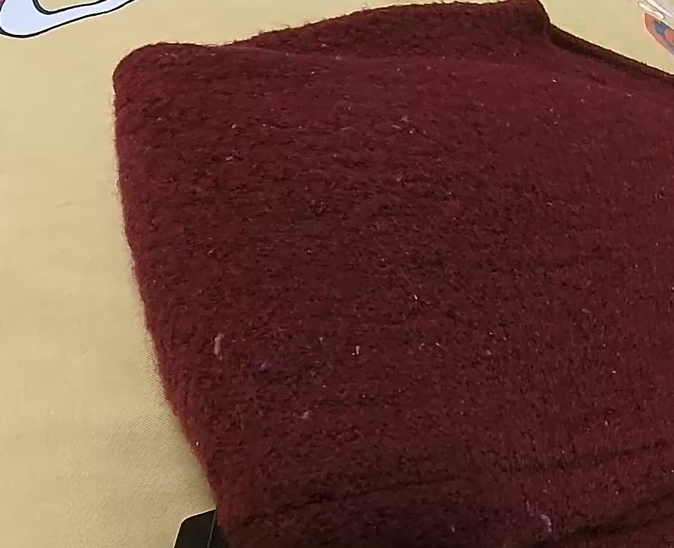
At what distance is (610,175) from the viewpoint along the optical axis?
0.141 metres

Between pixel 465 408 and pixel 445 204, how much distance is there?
0.055 m

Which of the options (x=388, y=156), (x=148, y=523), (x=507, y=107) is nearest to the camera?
(x=148, y=523)

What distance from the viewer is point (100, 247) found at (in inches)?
5.21

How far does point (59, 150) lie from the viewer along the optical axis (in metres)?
0.154

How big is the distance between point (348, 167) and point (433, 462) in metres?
0.080

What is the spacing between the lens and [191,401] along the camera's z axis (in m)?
0.093

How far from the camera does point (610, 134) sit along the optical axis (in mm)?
151

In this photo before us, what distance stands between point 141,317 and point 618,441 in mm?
144

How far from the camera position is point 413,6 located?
16.5 centimetres

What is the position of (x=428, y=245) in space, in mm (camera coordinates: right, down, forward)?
(24, -8, 114)

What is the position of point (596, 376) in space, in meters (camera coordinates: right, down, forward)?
(0.073, 0.024, 0.105)

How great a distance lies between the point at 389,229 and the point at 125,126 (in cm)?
8.6

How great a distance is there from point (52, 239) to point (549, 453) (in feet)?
0.558

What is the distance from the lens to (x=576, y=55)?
0.177 metres

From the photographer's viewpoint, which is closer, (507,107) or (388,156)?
(388,156)

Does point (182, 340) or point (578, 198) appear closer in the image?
point (182, 340)

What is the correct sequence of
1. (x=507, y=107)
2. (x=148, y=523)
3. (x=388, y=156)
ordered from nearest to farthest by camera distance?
1. (x=148, y=523)
2. (x=388, y=156)
3. (x=507, y=107)

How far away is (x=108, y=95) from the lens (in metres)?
0.170

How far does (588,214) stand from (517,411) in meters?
0.075

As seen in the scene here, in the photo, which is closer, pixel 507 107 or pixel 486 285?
pixel 486 285

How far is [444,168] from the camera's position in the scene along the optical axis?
0.125m

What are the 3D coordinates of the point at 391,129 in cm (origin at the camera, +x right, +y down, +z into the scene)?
(1.8, -4.5, 13.0)
